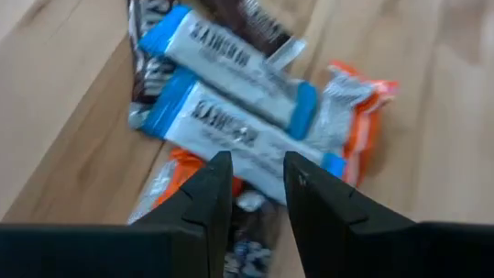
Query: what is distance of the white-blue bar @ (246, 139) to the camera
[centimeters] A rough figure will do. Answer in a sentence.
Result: In this image, the depth of the white-blue bar @ (246, 139) is roughly 14cm.
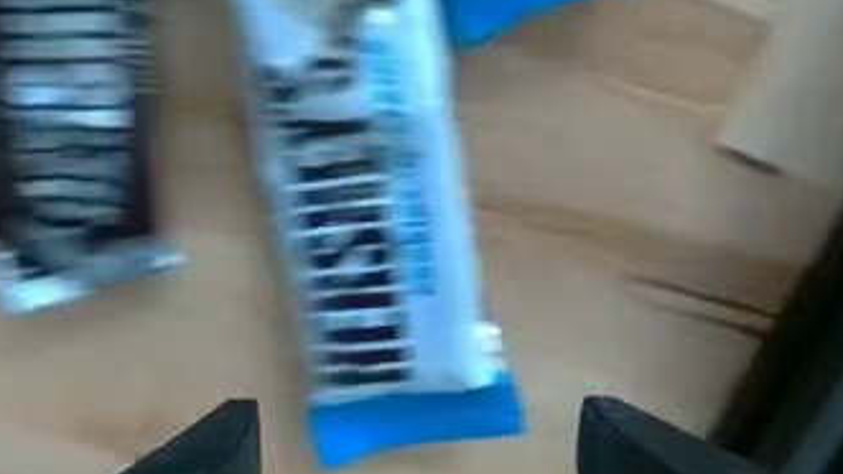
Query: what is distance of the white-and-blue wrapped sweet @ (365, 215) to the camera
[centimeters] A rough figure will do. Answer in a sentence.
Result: In this image, the depth of the white-and-blue wrapped sweet @ (365, 215) is roughly 12cm.
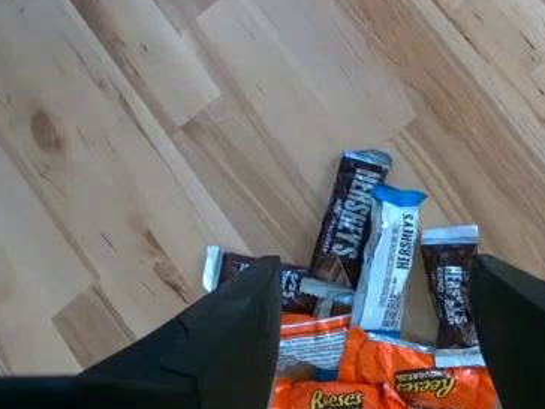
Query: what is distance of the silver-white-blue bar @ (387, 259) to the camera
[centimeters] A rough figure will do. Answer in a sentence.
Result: In this image, the depth of the silver-white-blue bar @ (387, 259) is roughly 26cm.
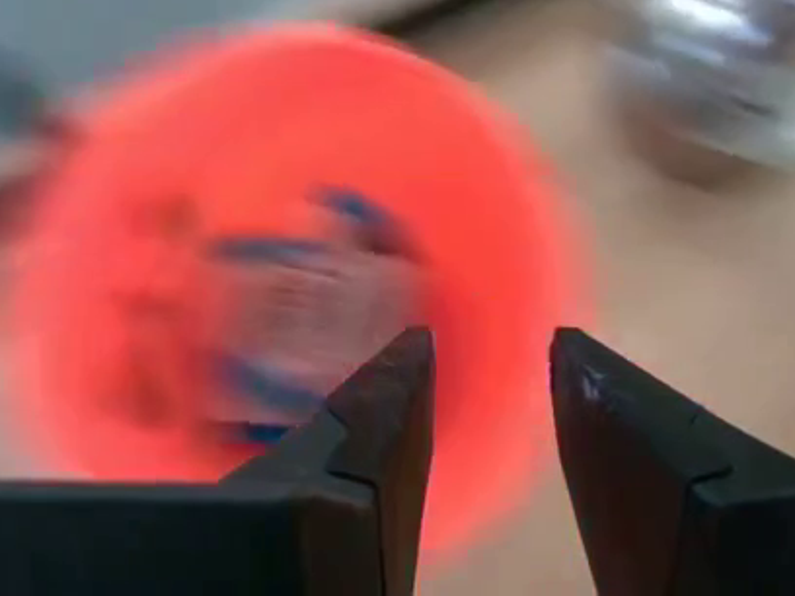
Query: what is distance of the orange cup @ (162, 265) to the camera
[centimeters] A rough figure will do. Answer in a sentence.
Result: In this image, the depth of the orange cup @ (162, 265) is roughly 23cm.
